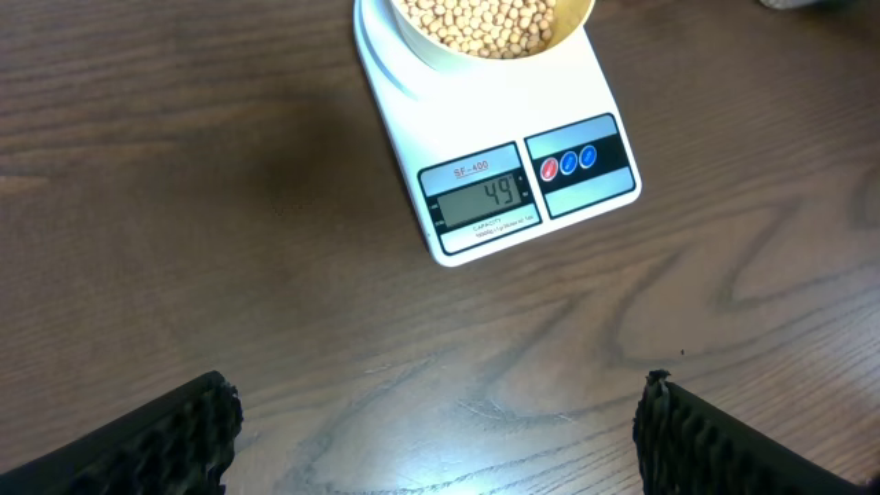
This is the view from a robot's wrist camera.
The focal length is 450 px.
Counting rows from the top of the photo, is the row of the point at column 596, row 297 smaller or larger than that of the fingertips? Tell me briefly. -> The row number is smaller for the point at column 596, row 297.
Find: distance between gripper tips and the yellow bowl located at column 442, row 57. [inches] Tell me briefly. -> I estimate 7.5 inches.
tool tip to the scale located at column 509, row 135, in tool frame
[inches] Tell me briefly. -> About 1.6 inches right, 0.5 inches up and 8.4 inches forward.
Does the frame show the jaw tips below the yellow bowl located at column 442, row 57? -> Yes.
